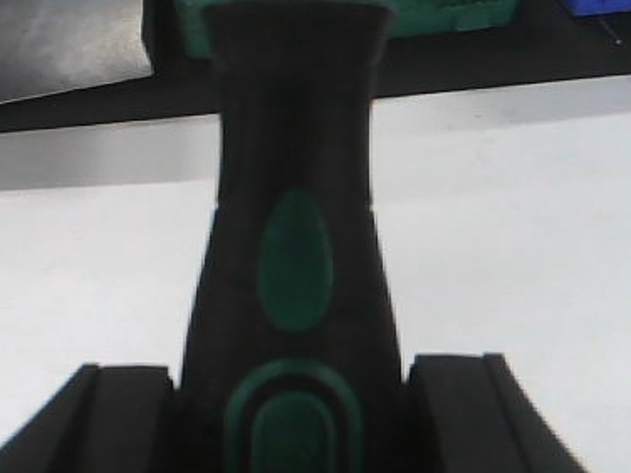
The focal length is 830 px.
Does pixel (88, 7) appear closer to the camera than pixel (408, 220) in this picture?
Nope

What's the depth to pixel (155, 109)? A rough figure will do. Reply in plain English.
Depth: 81 cm.

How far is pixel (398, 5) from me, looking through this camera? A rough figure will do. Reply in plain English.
Roughly 81 cm from the viewpoint.

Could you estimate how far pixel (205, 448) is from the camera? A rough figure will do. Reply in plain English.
Close to 10 cm.

